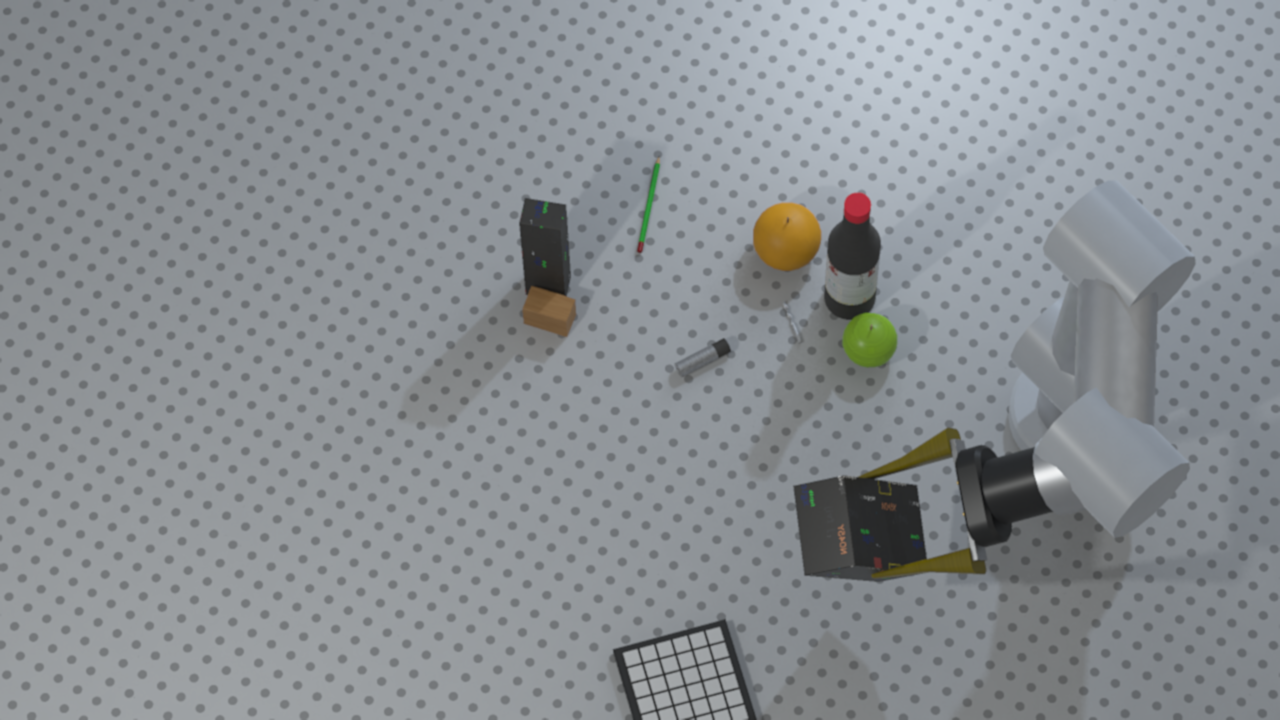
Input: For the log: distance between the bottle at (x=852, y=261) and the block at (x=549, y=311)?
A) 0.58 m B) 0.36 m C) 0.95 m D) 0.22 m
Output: B) 0.36 m
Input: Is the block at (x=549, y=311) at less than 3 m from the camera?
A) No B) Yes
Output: A) No
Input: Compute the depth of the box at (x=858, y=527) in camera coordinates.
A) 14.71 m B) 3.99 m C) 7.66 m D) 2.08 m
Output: B) 3.99 m
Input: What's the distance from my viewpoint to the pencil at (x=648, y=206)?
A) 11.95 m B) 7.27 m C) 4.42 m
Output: C) 4.42 m
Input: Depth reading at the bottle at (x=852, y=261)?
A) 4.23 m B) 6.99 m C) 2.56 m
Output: A) 4.23 m
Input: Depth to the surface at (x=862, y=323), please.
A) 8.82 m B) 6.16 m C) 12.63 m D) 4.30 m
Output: D) 4.30 m
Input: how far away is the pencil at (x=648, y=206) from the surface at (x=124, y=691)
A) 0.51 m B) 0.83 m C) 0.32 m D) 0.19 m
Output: B) 0.83 m
